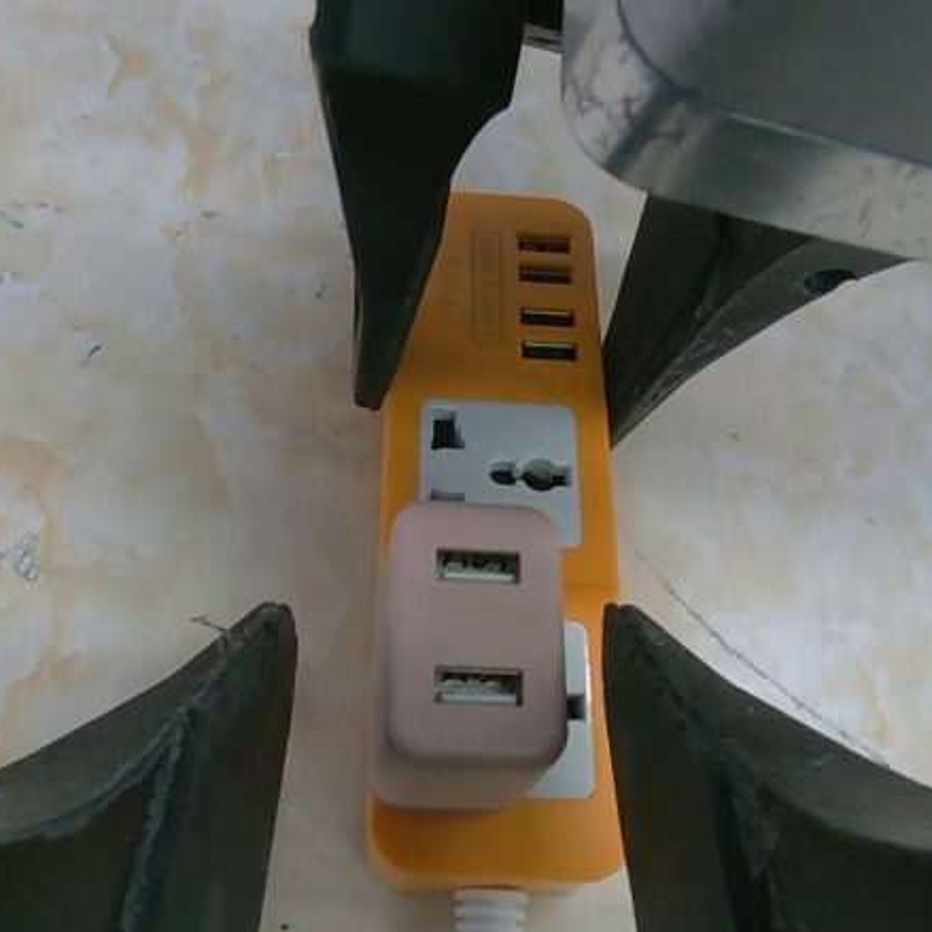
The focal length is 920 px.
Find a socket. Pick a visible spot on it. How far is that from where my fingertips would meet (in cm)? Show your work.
Where the fingertips would meet: at (446, 629), depth ~ 14.9 cm
Socket: at (495, 446), depth ~ 19.5 cm
Ahead = object depth - fingertip depth = 19.5 - 14.9 = 4.6 cm
Right of the fingertips ~ 1.1 cm
Down from the fingertips ~ -3.3 cm
Straight-line distance = sqrt(ahead**2 + right**2 + down**2) = sqrt(4.6**2 + 1.1**2 + (-3.3)**2) = 5.8 cm
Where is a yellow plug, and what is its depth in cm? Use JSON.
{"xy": [502, 349], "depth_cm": 20.6}
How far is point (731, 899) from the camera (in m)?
0.083
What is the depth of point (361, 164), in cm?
13.5
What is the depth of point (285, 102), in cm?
27.7
